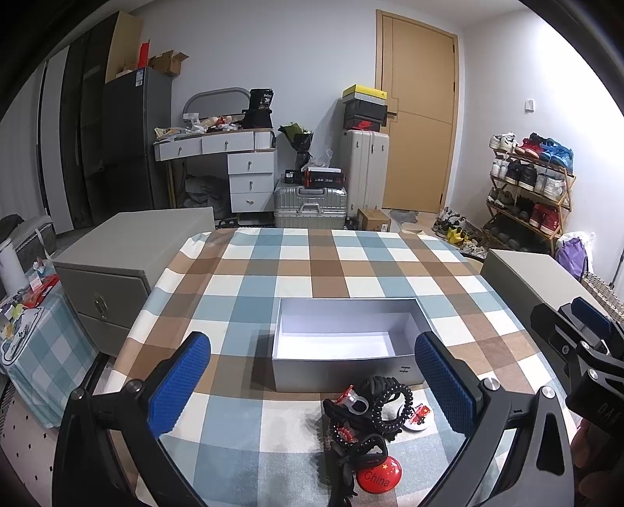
<question>Am I right that the point at (250,224) is closer to the camera than the point at (197,149), or not?</question>
<answer>no</answer>
<question>Am I right that the point at (144,133) is closer to the camera than the point at (155,171), or not?</question>
<answer>yes</answer>
<question>Am I right that the point at (333,243) is closer to the camera than the point at (144,184), or not?</question>
<answer>yes</answer>
<question>Determine the distance from the point at (144,133) to the point at (144,184). Reply in plain English.</question>
<answer>The vector from the point at (144,133) to the point at (144,184) has a length of 1.4 ft.</answer>
